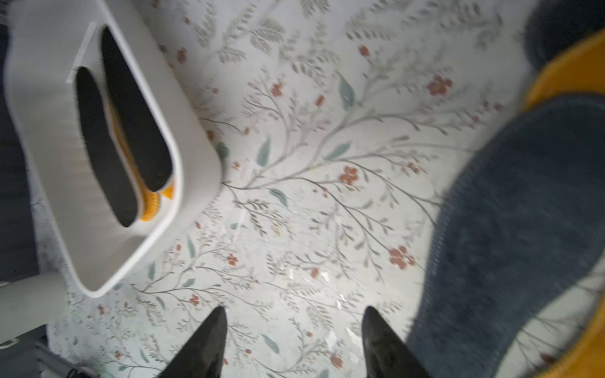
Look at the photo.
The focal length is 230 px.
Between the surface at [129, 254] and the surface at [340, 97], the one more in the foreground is the surface at [340, 97].
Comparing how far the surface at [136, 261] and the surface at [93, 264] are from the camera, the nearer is the surface at [136, 261].
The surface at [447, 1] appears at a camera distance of 6.6 in.
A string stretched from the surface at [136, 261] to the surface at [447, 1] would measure 13.1 in.
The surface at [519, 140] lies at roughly 6.0 in from the camera.
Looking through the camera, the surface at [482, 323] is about 6.8 in away.
